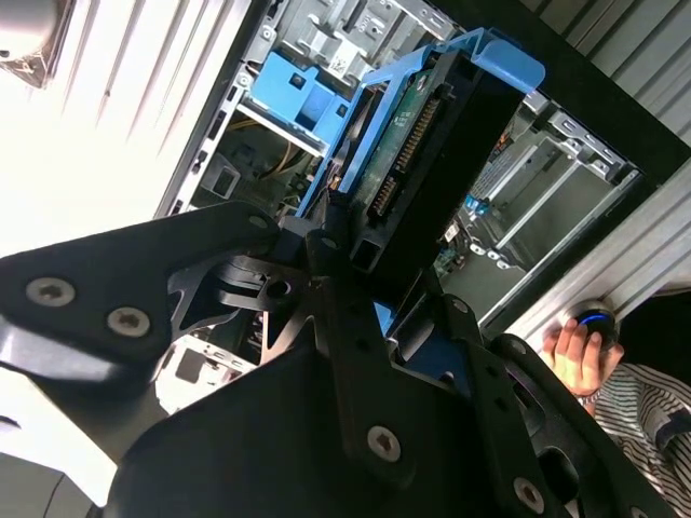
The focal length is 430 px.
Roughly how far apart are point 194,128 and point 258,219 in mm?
272

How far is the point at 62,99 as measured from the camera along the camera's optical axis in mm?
501

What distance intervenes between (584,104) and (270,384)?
0.356 m

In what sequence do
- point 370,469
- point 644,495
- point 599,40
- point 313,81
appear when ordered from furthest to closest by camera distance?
1. point 599,40
2. point 313,81
3. point 644,495
4. point 370,469

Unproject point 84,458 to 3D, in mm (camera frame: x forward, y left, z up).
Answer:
(64, 39, -30)

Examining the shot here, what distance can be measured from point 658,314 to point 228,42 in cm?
97.4

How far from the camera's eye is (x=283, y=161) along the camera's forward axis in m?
0.493

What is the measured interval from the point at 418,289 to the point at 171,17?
1.547ft

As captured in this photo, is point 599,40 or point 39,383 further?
point 599,40

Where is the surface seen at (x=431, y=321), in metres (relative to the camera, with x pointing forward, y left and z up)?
(0.120, -0.025, -0.018)

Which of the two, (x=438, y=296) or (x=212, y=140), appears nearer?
(x=438, y=296)

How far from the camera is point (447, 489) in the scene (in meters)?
0.067

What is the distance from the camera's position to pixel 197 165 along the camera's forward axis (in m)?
0.365

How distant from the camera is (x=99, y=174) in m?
0.548

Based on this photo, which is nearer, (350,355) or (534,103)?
(350,355)

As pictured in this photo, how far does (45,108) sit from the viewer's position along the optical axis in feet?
1.660

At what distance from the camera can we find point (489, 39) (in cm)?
10.8

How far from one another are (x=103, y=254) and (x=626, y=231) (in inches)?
26.22

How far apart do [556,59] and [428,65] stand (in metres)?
0.235

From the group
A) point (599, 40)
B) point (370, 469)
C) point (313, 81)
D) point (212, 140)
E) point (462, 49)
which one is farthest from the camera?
point (599, 40)

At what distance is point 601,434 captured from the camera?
0.095 meters

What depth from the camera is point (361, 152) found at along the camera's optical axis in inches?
6.66

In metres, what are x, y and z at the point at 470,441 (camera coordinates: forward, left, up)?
(0.078, -0.023, -0.034)
